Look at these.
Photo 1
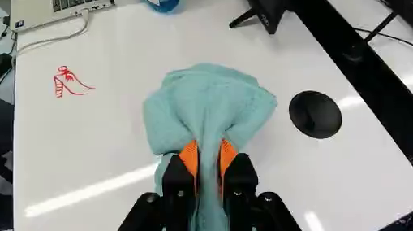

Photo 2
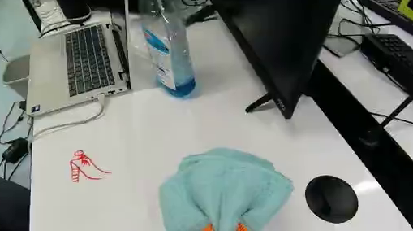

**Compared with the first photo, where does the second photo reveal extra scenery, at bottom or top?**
top

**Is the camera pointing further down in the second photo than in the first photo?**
no

